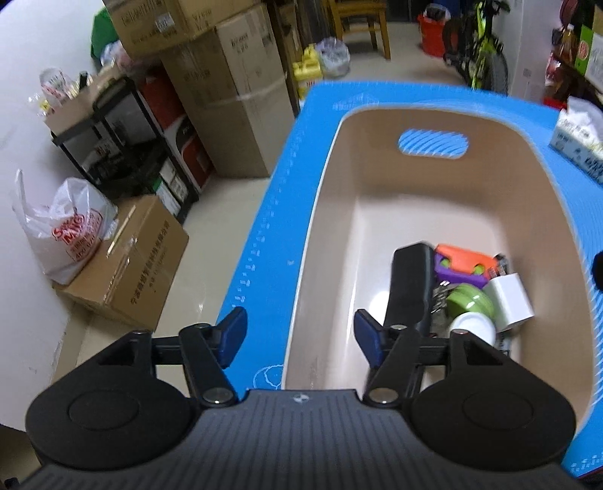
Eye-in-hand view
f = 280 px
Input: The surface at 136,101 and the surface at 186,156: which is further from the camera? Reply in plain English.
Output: The farther one is the surface at 186,156.
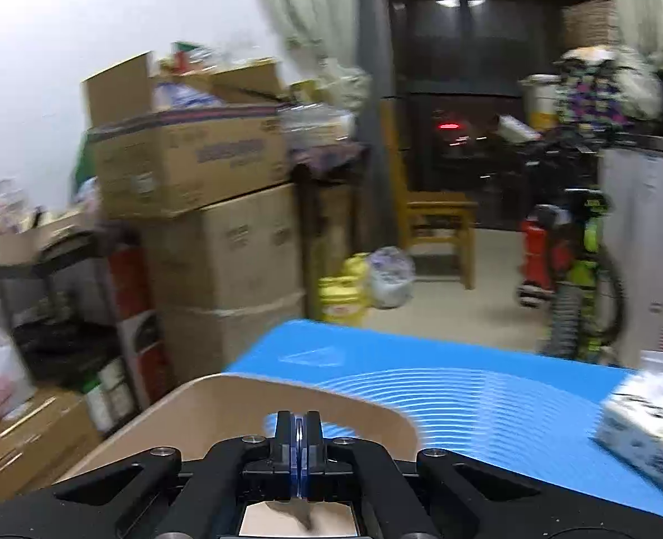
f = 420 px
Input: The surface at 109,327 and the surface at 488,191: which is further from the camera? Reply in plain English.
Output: The farther one is the surface at 488,191.
